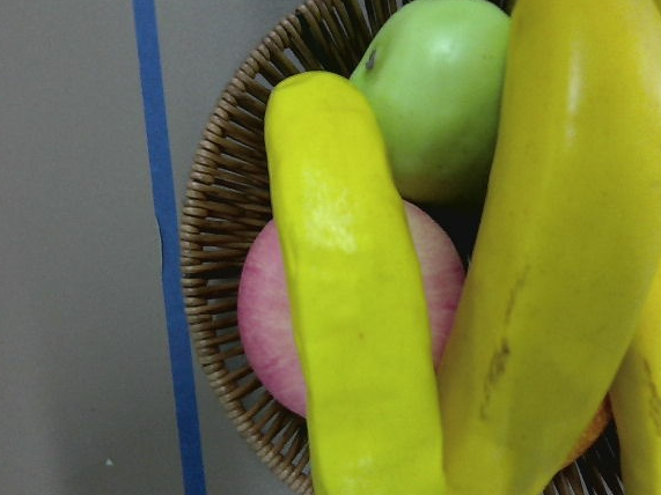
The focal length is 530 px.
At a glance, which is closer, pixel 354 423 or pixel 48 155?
pixel 354 423

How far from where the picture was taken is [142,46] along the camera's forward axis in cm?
24.3

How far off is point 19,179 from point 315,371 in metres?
0.19

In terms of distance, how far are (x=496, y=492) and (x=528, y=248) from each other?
0.06 metres

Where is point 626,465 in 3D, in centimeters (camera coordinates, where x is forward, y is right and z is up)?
(14.8, 8.1, -6.0)

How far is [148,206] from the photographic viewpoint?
0.808 ft

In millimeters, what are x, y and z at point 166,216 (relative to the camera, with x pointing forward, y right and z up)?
(246, -76, 14)

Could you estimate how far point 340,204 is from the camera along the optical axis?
0.13 m

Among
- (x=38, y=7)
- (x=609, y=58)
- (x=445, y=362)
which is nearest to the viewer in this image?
(x=609, y=58)

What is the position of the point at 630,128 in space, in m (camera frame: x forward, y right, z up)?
(0.117, 0.065, 0.026)

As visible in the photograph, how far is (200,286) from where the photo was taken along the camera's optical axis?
8.13 inches

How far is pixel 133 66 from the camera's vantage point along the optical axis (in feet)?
0.80

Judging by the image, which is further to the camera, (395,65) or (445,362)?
(395,65)

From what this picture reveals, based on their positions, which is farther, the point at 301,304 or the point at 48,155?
the point at 48,155

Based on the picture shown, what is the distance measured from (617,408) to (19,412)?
25.1 cm

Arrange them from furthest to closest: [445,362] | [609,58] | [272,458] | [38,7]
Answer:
[38,7] > [272,458] > [445,362] > [609,58]

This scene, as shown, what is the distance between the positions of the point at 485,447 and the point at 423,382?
0.02m

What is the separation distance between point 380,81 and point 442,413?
10.4 cm

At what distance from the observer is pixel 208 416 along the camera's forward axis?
25.0cm

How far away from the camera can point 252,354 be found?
0.564ft

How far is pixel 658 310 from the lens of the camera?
0.14 meters

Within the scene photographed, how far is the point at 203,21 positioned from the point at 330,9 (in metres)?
0.07

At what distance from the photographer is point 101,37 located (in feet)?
0.80
